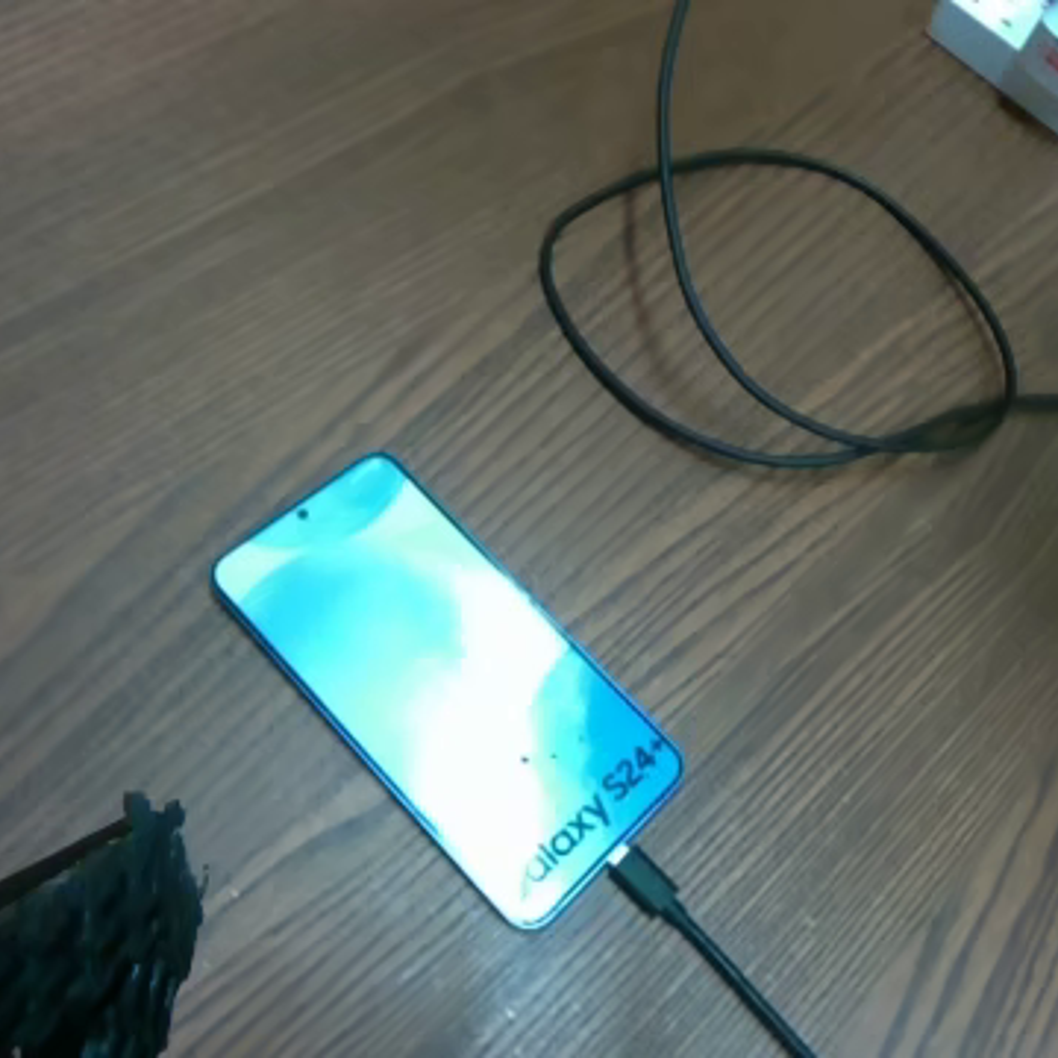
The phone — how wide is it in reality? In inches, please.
Roughly 2.9 inches
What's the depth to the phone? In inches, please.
Roughly 12.0 inches
